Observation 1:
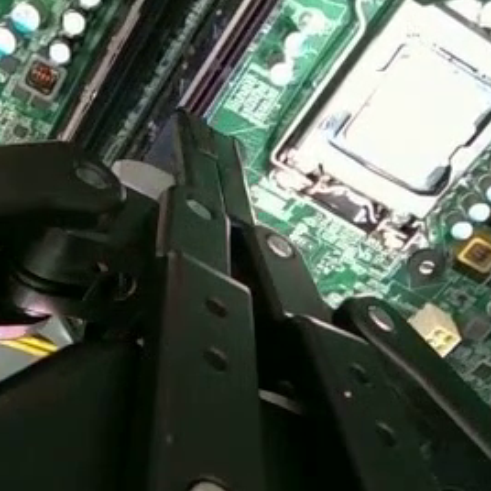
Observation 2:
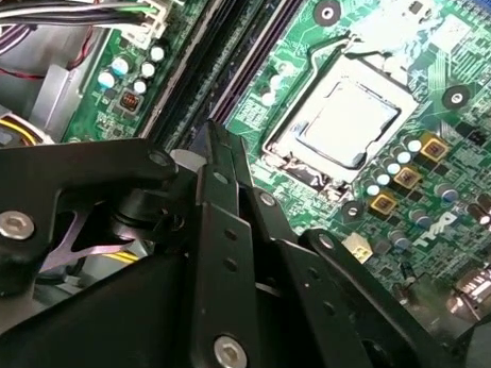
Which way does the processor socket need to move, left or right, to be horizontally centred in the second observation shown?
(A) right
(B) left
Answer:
B
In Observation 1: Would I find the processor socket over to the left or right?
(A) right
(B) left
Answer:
A
